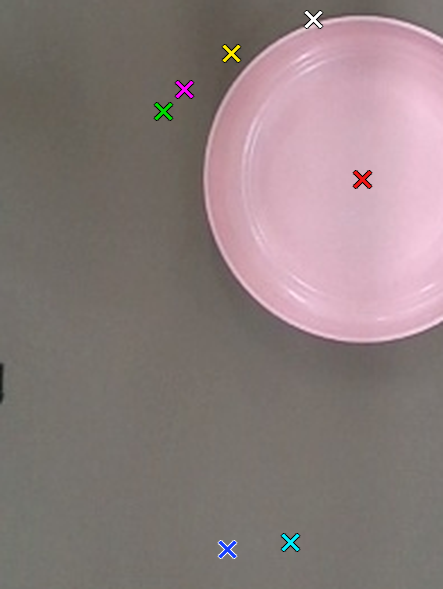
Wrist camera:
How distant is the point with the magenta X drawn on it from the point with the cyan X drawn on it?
30.7 centimeters
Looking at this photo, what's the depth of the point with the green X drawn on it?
58.8 centimeters
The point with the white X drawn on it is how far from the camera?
53.9 centimeters
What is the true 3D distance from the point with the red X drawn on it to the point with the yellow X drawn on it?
12.1 centimeters
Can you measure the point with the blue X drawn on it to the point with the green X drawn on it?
29.7 centimeters
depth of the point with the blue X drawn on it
62.0 centimeters
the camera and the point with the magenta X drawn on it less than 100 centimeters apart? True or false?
true
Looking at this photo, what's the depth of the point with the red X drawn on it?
54.1 centimeters
